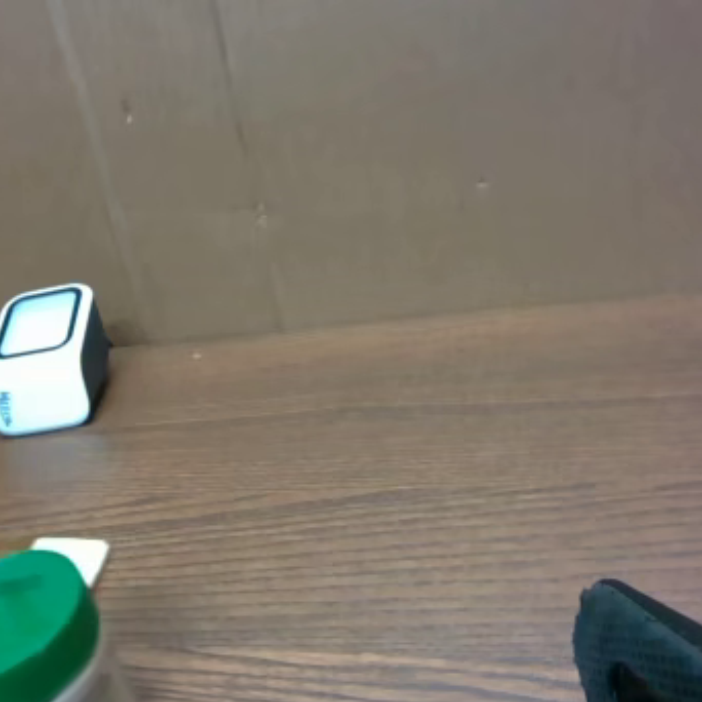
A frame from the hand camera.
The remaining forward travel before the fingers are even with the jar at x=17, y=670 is 9.7 cm.
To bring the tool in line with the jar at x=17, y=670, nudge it left.
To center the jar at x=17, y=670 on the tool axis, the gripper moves 8.7 cm left and 12.5 cm down.
